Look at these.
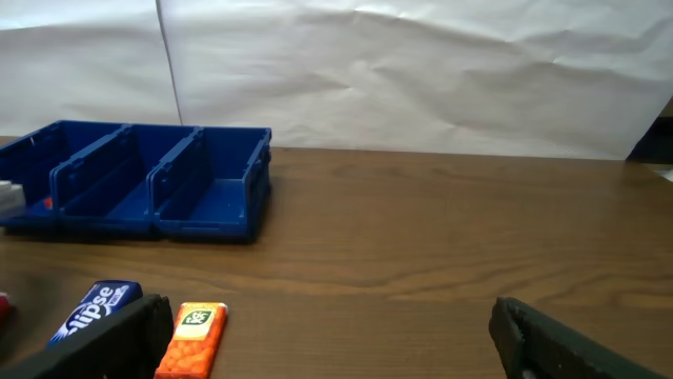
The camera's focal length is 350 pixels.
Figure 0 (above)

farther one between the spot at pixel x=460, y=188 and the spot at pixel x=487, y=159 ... the spot at pixel x=487, y=159
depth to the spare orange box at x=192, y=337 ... 0.258m
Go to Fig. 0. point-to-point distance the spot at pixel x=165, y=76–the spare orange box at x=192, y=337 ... 0.444m
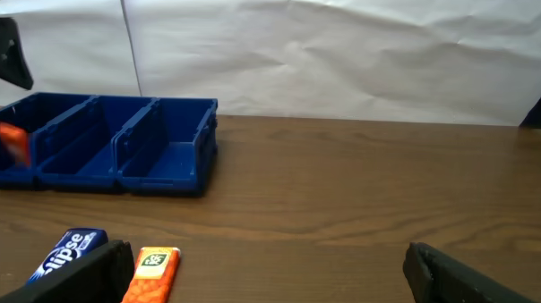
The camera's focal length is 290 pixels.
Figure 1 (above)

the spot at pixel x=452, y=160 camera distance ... 0.479m
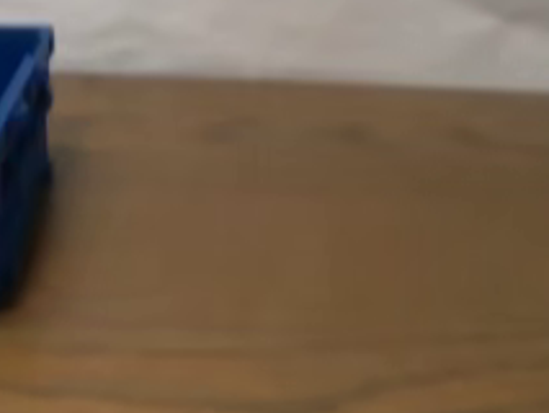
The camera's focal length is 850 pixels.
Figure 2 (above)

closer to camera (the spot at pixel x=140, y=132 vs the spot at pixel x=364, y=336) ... the spot at pixel x=364, y=336
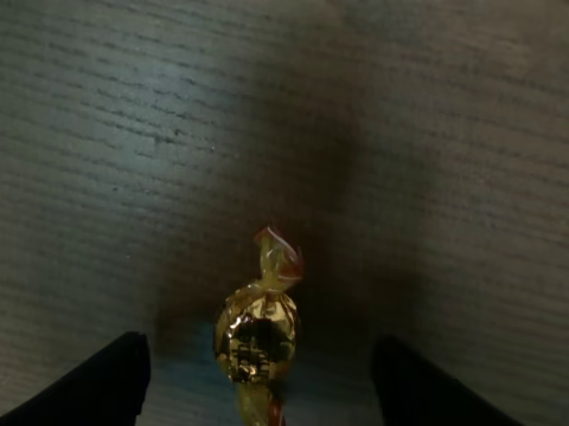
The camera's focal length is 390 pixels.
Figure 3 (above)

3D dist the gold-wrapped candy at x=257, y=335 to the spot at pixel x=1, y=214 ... 0.076m
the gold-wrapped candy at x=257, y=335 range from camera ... 0.084m
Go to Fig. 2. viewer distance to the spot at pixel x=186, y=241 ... 0.434m
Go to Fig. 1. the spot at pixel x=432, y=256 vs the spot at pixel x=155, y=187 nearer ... the spot at pixel x=432, y=256
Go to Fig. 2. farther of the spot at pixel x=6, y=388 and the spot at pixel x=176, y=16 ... the spot at pixel x=176, y=16
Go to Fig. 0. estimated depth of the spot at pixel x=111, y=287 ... 0.287m
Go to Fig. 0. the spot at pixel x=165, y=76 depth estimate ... 0.547m
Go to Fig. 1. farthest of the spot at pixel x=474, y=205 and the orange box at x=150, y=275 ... the spot at pixel x=474, y=205
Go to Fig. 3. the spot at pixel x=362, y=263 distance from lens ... 0.105m
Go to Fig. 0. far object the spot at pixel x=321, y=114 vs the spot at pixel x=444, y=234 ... the spot at pixel x=321, y=114
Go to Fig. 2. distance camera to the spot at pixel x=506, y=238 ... 0.457m
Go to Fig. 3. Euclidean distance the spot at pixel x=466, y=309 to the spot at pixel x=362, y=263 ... 0.032m
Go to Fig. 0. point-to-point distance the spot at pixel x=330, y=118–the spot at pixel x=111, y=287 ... 0.394m
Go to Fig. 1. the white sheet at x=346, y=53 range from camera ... 0.533m
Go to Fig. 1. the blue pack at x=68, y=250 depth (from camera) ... 0.269m
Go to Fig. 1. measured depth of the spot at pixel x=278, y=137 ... 0.539m
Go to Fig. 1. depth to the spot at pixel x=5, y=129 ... 0.385m
